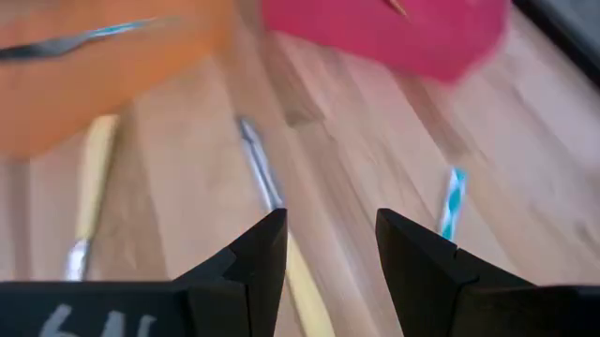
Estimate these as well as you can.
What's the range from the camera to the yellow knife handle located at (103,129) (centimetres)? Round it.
26

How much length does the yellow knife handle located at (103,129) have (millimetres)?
108

